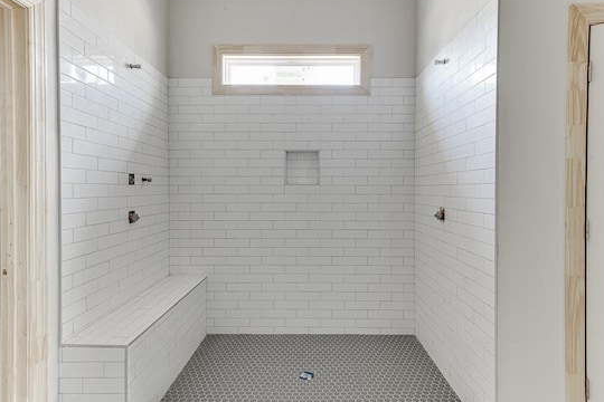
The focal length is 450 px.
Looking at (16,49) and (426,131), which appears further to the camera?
(426,131)

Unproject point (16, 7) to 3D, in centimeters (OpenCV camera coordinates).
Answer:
(-116, -79, 180)

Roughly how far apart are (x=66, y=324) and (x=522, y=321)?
212 centimetres

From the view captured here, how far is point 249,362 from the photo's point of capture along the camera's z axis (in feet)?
9.43

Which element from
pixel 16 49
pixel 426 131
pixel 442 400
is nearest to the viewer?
pixel 16 49

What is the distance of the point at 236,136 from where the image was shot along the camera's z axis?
3400 mm

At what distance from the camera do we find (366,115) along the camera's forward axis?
3.39 m

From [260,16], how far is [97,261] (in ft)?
7.02

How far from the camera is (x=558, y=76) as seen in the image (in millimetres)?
2006

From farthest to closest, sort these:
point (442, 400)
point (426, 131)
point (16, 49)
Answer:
point (426, 131) → point (442, 400) → point (16, 49)

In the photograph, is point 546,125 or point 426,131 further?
point 426,131

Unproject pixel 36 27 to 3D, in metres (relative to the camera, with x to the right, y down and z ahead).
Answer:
(-1.11, -0.73, 1.84)

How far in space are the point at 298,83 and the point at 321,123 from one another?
14.5 inches

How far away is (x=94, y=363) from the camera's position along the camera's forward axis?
2026mm

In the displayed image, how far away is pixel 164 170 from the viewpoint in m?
3.36

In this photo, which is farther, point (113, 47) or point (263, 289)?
point (263, 289)

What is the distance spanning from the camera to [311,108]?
338 cm

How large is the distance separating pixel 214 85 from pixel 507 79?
2113mm

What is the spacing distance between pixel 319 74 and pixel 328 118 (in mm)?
369

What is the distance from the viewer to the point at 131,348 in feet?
6.77

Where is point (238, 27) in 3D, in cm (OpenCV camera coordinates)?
(-48, -132, 338)

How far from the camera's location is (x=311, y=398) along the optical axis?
2.38 meters

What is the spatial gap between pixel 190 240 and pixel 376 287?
4.82ft
